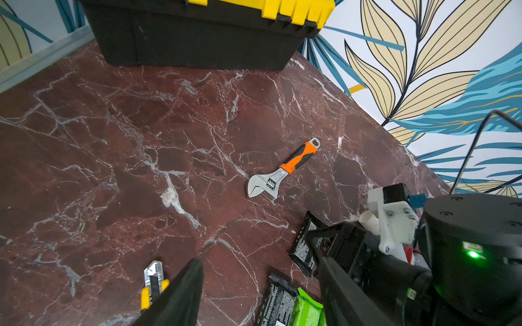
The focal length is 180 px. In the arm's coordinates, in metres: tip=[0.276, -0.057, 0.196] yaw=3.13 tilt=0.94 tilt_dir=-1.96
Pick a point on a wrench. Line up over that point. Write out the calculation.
Wrench: at (261, 182)
Going straight down, the gripper lands at: (198, 249)
Gap right in the image ~ 0.088 m
Gap up in the image ~ 0.094 m
Image right, in the arm's axes = (cos(yaw), sin(yaw)) = (cos(3.13), sin(3.13)) = (-1.000, 0.012)
Image up, in the arm's axes = (-sin(yaw), cos(yaw)) = (-0.012, -1.000)
Move = gap right * image right + gap up * image up = 0.088 * (-1.000, 0.012) + 0.094 * (-0.012, -1.000) = (-0.089, -0.093) m
Goal = tip + move = (0.276, -0.057) + (-0.089, -0.093) = (0.187, -0.150) m
Length of the move = sqrt((-0.089)**2 + (-0.093)**2) = 0.129 m
Already lined up (within 0.02 m)? 0.129 >= 0.02, so no
